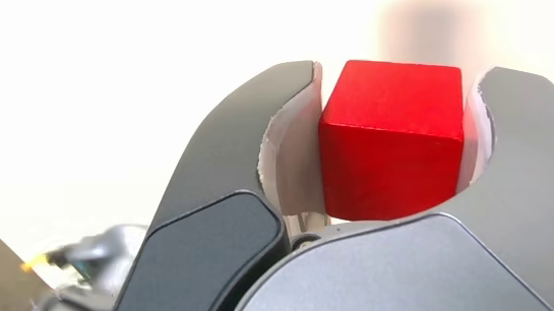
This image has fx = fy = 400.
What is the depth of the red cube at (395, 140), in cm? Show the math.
Real span ≈ 3.8 cm
Edges: (319, 140), (464, 140)
Span in the image = 464 - 319 = 145 px
Distance = focal length · real span / span in the image = 400 · 3.8 / 145 = 10.5 cm
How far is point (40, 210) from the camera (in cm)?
40.0
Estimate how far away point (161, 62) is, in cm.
29.0
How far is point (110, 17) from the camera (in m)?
0.275
